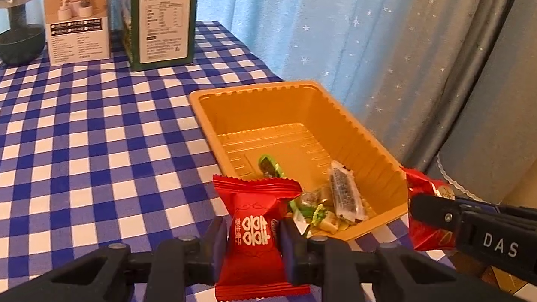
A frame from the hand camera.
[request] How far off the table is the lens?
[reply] about 30.2 centimetres
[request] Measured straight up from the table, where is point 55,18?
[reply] about 9.9 centimetres
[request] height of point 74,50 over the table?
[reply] about 2.5 centimetres
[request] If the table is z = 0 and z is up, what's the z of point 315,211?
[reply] about 1.7 centimetres
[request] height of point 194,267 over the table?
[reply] about 21.3 centimetres
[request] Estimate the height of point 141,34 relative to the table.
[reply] about 7.4 centimetres
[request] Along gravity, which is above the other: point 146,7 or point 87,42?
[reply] point 146,7
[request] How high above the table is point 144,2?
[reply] about 13.6 centimetres
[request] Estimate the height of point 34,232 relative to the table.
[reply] about 0.0 centimetres
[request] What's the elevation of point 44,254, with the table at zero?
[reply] about 0.0 centimetres
